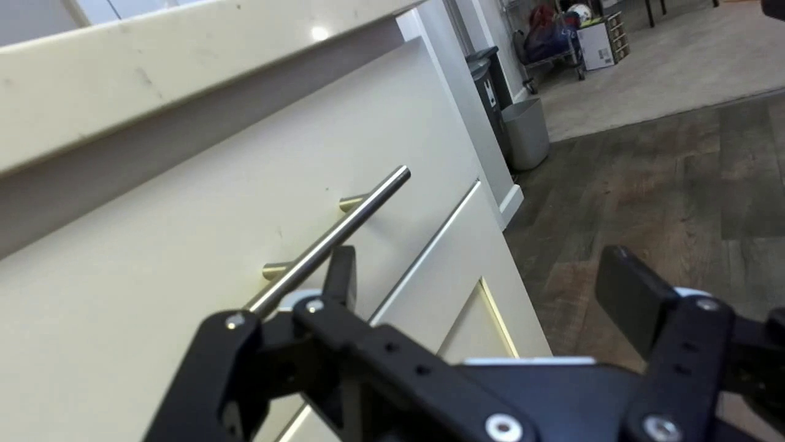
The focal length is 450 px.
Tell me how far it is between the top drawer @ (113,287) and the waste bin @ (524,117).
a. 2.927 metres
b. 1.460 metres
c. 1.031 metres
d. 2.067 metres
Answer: d. 2.067 metres
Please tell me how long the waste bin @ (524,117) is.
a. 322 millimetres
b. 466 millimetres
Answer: a. 322 millimetres
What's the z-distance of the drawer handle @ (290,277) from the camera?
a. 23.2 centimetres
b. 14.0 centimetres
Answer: a. 23.2 centimetres
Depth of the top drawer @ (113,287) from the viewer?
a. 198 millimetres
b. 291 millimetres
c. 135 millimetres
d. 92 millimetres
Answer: a. 198 millimetres
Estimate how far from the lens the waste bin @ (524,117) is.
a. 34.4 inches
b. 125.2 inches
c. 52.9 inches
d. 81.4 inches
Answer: d. 81.4 inches
